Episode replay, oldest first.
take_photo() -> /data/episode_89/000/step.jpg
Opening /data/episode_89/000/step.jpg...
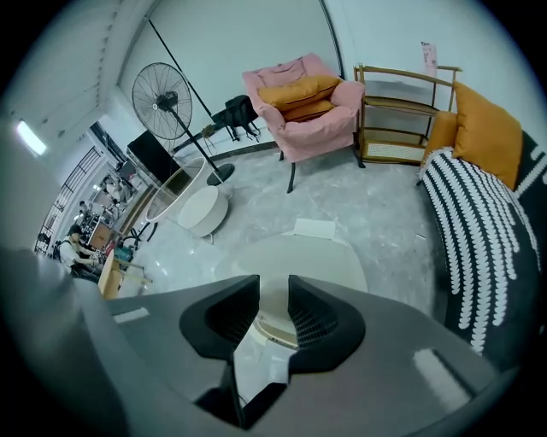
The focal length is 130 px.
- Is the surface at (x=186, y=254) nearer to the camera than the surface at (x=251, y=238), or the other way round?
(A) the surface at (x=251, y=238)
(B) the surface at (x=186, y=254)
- (A)
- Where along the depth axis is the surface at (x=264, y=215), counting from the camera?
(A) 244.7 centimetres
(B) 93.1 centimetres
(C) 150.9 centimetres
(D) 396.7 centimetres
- (B)
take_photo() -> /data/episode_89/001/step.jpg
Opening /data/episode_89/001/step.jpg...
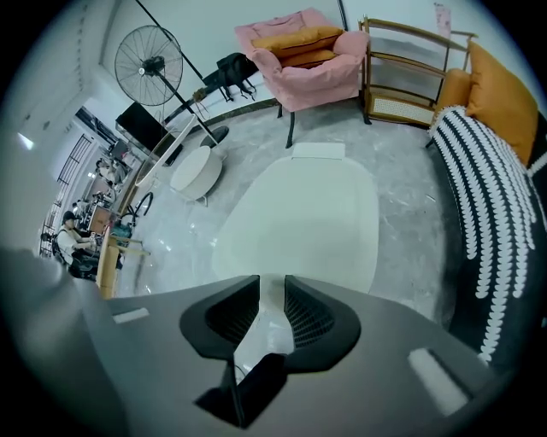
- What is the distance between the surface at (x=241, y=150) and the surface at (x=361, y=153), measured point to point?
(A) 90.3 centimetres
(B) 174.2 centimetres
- (A)
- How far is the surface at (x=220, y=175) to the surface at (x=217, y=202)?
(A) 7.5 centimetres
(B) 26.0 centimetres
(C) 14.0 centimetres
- (B)
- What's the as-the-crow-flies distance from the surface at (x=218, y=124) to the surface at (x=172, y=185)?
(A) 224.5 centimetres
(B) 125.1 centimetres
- (B)
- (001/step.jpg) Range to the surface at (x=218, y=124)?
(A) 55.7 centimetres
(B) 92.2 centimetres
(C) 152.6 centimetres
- (C)
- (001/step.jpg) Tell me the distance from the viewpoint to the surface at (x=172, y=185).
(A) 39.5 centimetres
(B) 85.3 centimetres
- (B)
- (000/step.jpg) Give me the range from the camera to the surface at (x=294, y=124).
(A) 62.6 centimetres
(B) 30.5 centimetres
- (A)
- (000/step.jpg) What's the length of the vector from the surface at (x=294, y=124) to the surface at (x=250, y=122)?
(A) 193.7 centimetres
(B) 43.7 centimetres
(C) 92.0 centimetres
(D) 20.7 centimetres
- (C)
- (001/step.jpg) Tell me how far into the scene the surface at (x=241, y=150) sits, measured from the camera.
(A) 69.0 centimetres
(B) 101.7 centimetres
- (B)
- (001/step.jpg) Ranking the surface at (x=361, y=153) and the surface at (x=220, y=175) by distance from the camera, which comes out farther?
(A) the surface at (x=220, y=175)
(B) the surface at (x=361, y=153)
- (A)
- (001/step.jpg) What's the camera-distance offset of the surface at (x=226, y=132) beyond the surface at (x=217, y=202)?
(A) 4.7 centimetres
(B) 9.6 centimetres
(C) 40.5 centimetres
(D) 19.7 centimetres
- (C)
